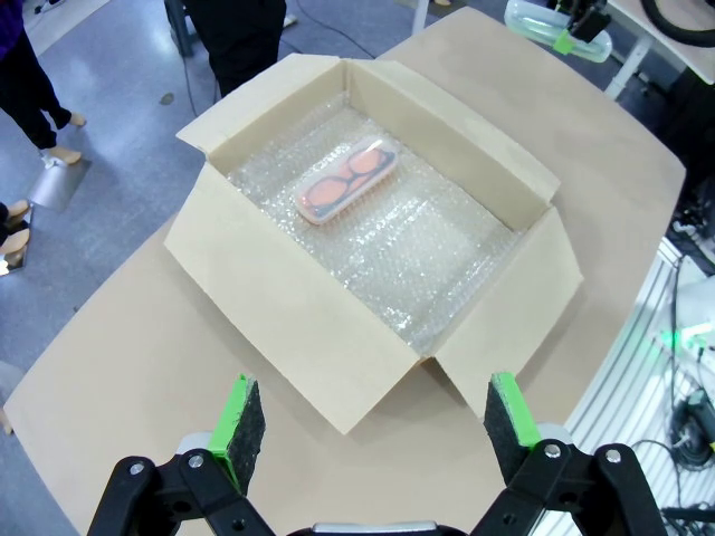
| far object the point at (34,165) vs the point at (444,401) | the point at (34,165) |
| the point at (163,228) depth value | 0.53 m |
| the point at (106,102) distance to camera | 1.75 m |
